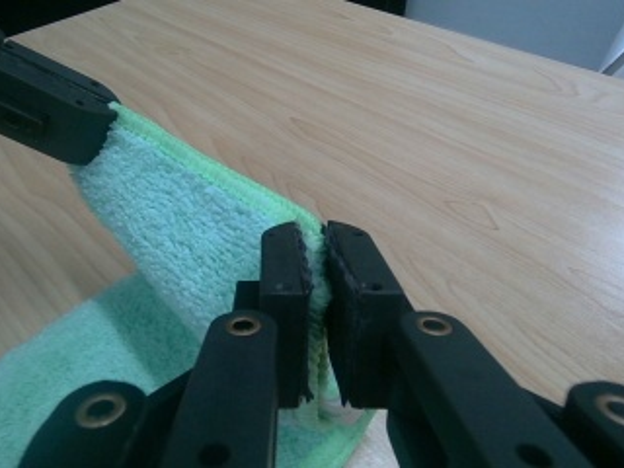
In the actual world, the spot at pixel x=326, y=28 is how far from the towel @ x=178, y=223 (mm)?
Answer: 366 mm
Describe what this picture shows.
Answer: Black robot grippers are holding up part of a blue-green cloth with a bright green edge over a light wood-grain table.
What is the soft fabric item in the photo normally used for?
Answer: Wiping or drying things
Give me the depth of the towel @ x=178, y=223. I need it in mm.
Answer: 111 mm
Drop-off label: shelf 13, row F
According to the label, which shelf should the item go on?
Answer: Shelf 13
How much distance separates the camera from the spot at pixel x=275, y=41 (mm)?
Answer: 394 mm
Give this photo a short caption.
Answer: Grippers holding a blue-green cloth
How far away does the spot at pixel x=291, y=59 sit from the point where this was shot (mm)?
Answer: 370 mm
